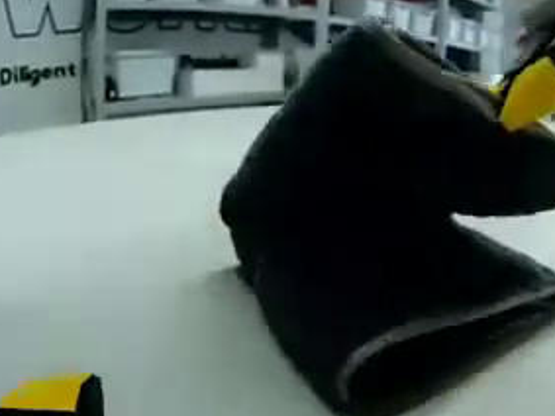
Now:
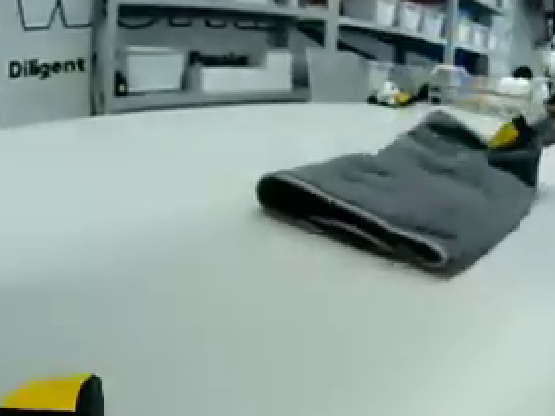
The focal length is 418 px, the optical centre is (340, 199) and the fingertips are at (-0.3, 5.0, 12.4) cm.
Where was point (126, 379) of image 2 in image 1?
[123, 394]
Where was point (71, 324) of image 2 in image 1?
[62, 342]
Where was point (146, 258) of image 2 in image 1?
[134, 273]
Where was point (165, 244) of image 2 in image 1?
[154, 258]
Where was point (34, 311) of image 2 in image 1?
[23, 329]
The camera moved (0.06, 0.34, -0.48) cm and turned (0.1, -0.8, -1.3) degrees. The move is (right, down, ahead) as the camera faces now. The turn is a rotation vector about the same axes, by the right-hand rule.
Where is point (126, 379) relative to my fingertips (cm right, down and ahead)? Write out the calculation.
Match in image 1: (123, 394)
Lens distortion: too large to triangulate
Depth by eye: about 15.6 cm
Right of the camera: about -9.6 cm
Down from the camera: about 8.0 cm
From the fingertips = (right, down, depth) - fingertips = (-9.6, 8.0, 15.6) - (-0.3, 5.0, 12.4) = (-9.3, 3.0, 3.2) cm
Between the fingers? no
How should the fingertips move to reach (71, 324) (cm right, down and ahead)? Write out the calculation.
Match in image 1: (62, 342)
Lens distortion: significant, but it mostly cancels in the depth
Without the rotation = (62, 342) rotated by (-0.1, 0.8, 1.3) degrees = (67, 335)
Parallax in y = 335 - 324 = 11 px
Pixels from centre = 335 - 199 = 136 px
Depth = (focal length * move down - pixels from centre * move ahead) / parallax = (418 * 0.34 - 136 * (-0.48)) / 11 = (142.12 - (-65.28)) / 11 = 207.4 / 11 = 18.9 cm
Right of the camera: about -15.0 cm
Down from the camera: about 6.9 cm
From the fingertips = (right, down, depth) - fingertips = (-15.0, 6.9, 18.9) - (-0.3, 5.0, 12.4) = (-14.7, 1.9, 6.5) cm
Between the fingers? no
